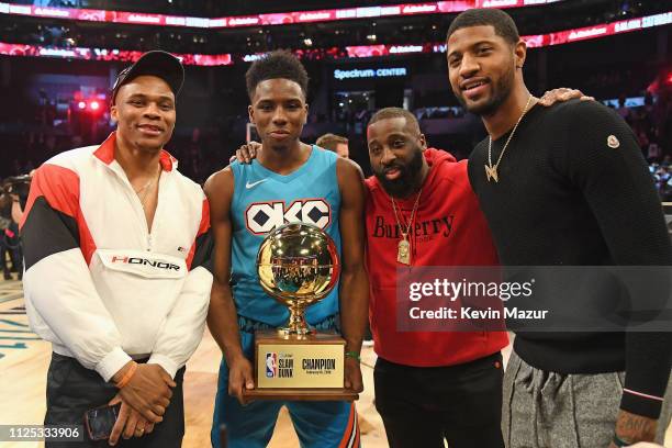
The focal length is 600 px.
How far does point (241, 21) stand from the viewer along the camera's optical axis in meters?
20.1

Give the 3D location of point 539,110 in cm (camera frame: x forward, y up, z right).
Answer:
(144, 27, 49)

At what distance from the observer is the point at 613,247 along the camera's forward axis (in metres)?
1.23

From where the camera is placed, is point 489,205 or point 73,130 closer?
point 489,205

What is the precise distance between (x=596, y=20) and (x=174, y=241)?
58.2ft

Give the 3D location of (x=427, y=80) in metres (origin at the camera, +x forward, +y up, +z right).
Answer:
(18.66, 4.49, 2.87)

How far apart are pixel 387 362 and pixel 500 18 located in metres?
1.15

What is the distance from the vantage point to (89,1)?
19.3m

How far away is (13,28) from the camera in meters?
18.2

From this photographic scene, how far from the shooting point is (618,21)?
1595 centimetres

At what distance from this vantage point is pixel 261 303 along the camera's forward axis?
2064mm

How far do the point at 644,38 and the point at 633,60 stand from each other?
615 millimetres

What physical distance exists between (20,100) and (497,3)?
49.3 feet

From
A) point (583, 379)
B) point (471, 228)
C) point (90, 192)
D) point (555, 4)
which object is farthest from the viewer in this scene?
point (555, 4)

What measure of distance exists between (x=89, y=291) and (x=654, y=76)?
55.4 ft

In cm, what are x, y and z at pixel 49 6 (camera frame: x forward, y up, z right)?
(1872, 685, -899)

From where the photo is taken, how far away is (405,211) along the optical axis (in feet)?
6.65

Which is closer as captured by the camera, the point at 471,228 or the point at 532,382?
the point at 532,382

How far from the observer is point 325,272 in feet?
5.89

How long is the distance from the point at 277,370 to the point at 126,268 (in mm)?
503

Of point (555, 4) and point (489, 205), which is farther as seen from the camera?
point (555, 4)

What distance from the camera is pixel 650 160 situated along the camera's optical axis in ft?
44.8

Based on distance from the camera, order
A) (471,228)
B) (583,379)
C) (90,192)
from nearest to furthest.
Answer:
(583,379), (90,192), (471,228)
